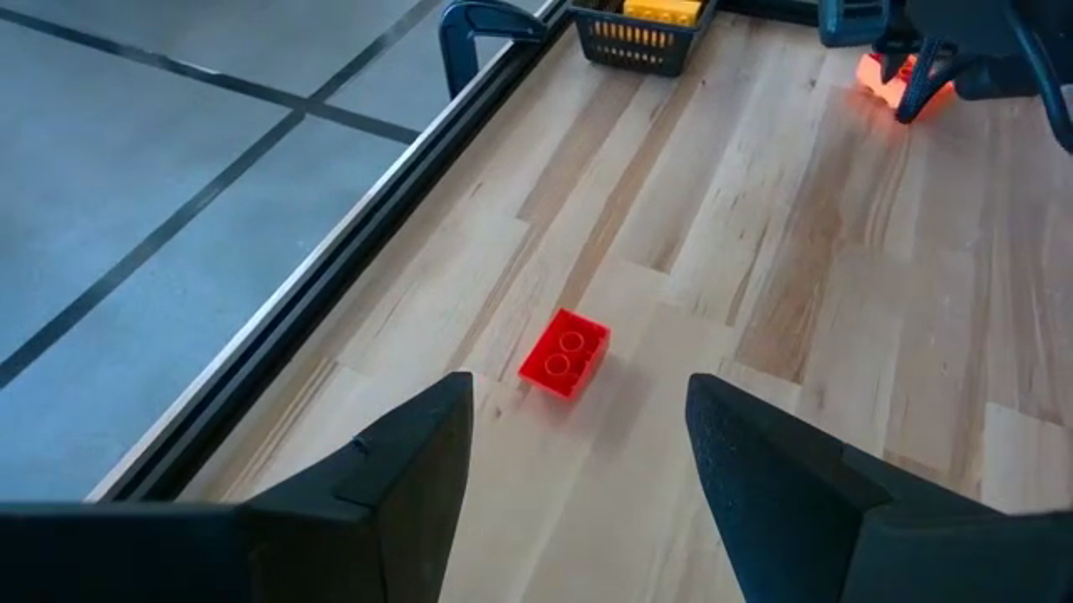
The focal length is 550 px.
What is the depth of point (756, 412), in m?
0.087
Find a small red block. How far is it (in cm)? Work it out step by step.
Pixel: (564, 354)
Endpoints: (545, 390), (585, 317)
Apparent size = √((585 - 545)² + (390 - 317)²) = 83 px
Actual size ≈ 4.7 cm
Depth = focal length × actual size / apparent size = 550 × 4.7 / 83 = 31.1 cm
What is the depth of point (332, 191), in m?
1.729
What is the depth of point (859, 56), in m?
0.467
